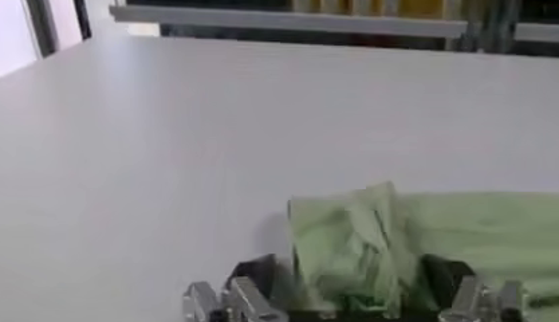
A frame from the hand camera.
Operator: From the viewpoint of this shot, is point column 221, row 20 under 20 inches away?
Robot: No
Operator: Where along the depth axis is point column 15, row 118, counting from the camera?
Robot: 41.2 centimetres.
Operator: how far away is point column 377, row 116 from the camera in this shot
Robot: Estimated at 40.4 centimetres.
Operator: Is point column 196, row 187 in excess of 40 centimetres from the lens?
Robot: No
